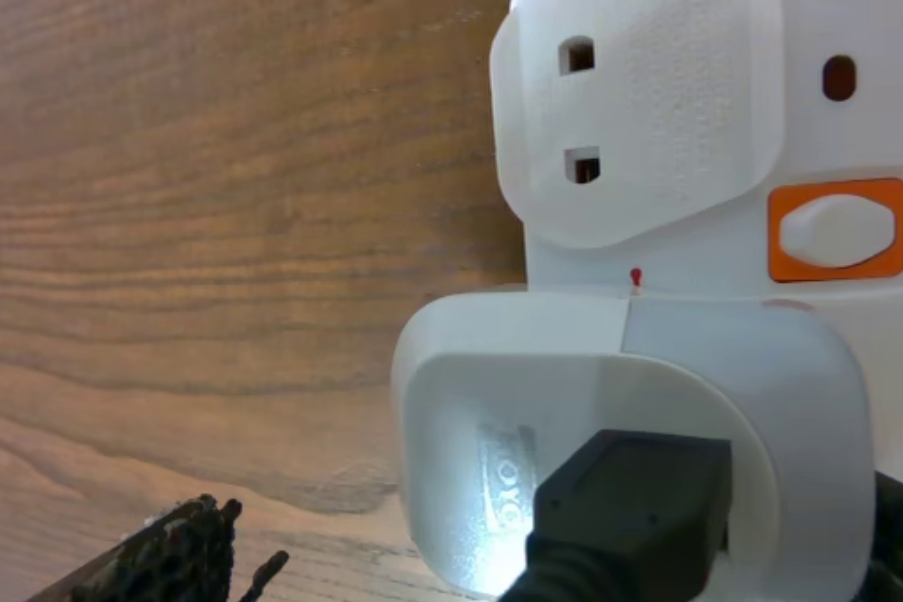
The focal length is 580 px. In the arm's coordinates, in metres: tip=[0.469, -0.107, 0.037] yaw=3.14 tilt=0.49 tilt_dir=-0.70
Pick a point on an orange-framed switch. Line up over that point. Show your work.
Orange-framed switch: at (841, 232)
Where the gripper would land: (495, 529)
Gap right in the picture: about 0.050 m
Gap up in the picture: about 0.049 m
Picture right, in the arm's axes = (cos(yaw), sin(yaw)) = (cos(3.14), sin(3.14)) = (-1.000, 0.002)
Picture up, in the arm's axes = (-sin(yaw), cos(yaw)) = (-0.002, -1.000)
Move = gap right * picture right + gap up * picture up = 0.050 * (-1.000, 0.002) + 0.049 * (-0.002, -1.000) = (-0.050, -0.049) m
Target = tip + move = (0.469, -0.107) + (-0.050, -0.049) = (0.419, -0.156) m
Length of the move = sqrt((-0.050)^2 + (-0.049)^2) = 0.070 m
Lined up already (within 0.02 m)? 0.070 >= 0.02, so no
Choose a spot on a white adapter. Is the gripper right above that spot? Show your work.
White adapter: at (465, 410)
Where the gripper would land: (495, 529)
Gap right in the picture: about -0.001 m
Gap up in the picture: about 0.022 m
Picture right, in the arm's axes = (cos(yaw), sin(yaw)) = (cos(3.14), sin(3.14)) = (-1.000, 0.002)
Picture up, in the arm's axes = (-sin(yaw), cos(yaw)) = (-0.002, -1.000)
Move = gap right * picture right + gap up * picture up = -0.001 * (-1.000, 0.002) + 0.022 * (-0.002, -1.000) = (0.001, -0.022) m
Target = tip + move = (0.469, -0.107) + (0.001, -0.022) = (0.470, -0.129) m
Length of the move = sqrt(0.001^2 + (-0.022)^2) = 0.022 m
Lined up (within 0.02 m)? 0.022 >= 0.02, so no
